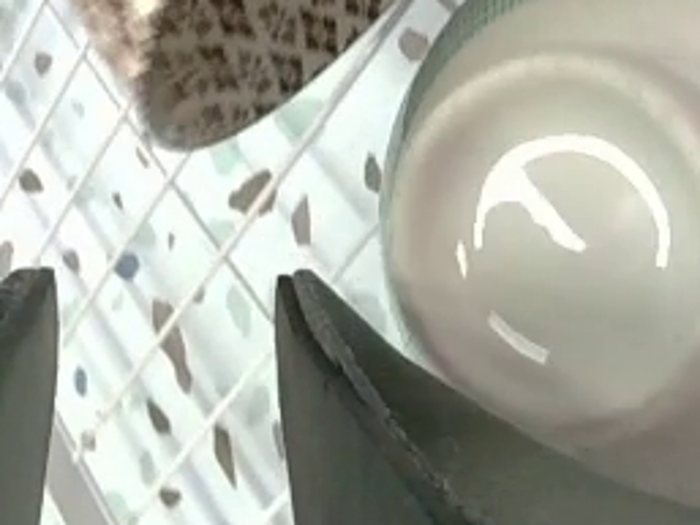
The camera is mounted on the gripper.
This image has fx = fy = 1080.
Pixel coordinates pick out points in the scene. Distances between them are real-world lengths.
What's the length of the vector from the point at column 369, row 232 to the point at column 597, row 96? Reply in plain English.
Close to 6.6 in.

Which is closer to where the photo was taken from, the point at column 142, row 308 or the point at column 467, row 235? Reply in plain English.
That's the point at column 467, row 235.

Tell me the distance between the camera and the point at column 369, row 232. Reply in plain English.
It's about 11.4 in away.

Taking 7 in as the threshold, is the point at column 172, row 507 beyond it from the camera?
Yes

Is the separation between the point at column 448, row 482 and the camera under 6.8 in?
Yes

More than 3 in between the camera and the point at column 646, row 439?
Yes

